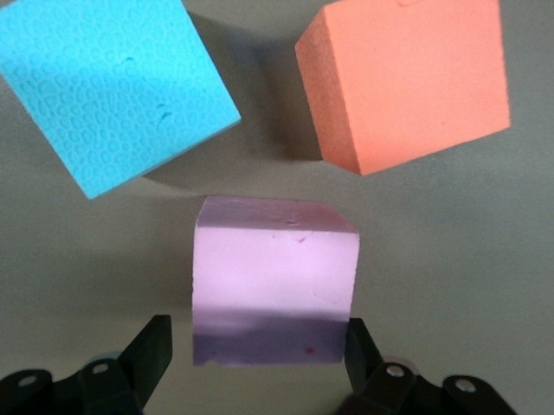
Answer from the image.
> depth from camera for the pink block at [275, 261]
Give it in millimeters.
About 130 mm.
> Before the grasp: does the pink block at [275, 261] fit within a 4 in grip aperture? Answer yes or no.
yes
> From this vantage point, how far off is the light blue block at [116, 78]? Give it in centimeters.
Around 11 cm.
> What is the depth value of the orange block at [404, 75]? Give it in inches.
The depth is 5 in.
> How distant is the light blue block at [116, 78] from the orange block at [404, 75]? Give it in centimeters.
It's about 10 cm.
